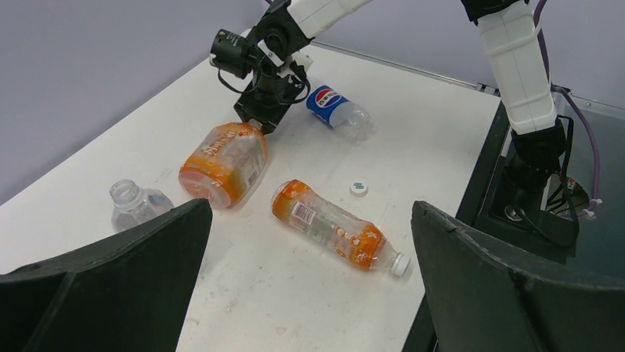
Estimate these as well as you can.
[request] How far in front of the end effector tip, along its axis, is the white cap at pixel (x=400, y=265)? Tell me briefly.
[reply] 108 mm ahead.
[request] What is the forward (approach-axis) distance from the jaw tips to the bottle at pixel (x=345, y=234)? Tell me briefly.
[reply] Something like 146 mm.
